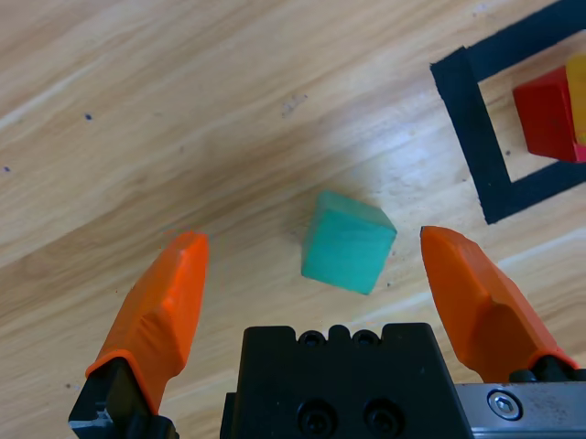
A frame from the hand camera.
Does the green cube at (347, 241) sit beyond the 0.4m mark from the camera?
Answer:
no
Is pixel (473, 126) at less than 0.08m from the camera?
Answer:
no
What's the distance to pixel (60, 137) from the camera position?
Answer:
about 0.218m
The green cube at (347, 241) is how far from pixel (473, 126)?
Answer:
about 0.102m
